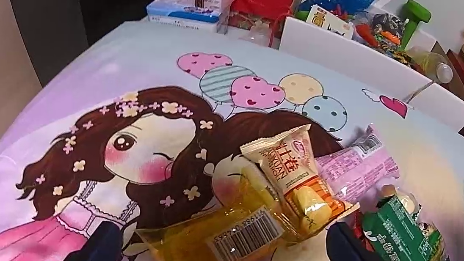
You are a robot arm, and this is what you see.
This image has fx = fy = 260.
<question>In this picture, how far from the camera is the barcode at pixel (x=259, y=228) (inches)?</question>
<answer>6.5 in</answer>
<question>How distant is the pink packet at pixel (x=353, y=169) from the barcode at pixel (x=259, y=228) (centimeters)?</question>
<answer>11.3 cm</answer>
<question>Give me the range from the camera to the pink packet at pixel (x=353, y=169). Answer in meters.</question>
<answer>0.215 m</answer>
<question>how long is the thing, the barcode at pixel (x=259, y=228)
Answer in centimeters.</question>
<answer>4.7 cm</answer>
